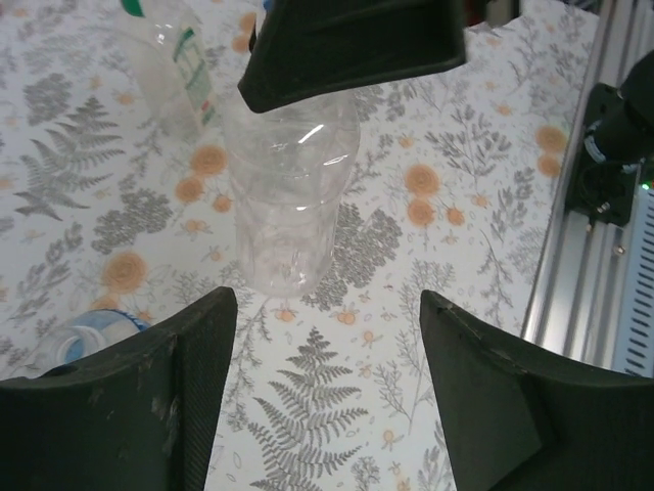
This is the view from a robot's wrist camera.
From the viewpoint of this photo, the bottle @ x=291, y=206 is 19.1 cm away.
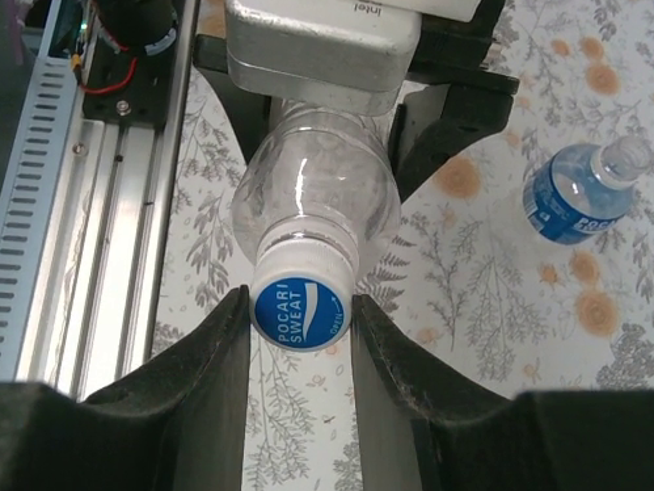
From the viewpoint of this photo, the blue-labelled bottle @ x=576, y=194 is 35.7 cm away.
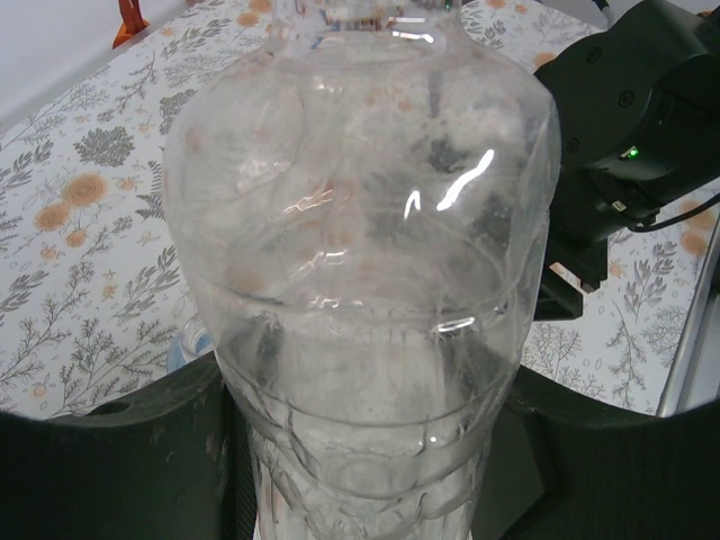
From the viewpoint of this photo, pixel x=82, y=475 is 5.2 cm away.
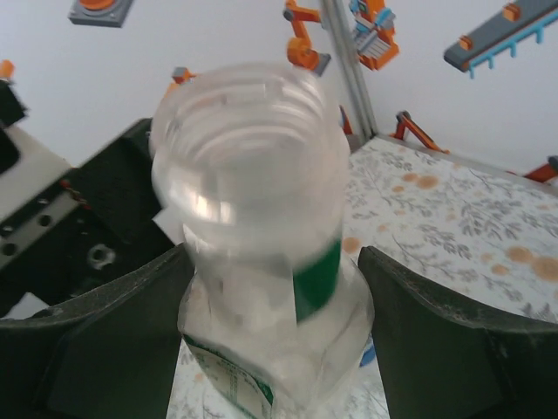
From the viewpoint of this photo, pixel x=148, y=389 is 9.9 cm away.
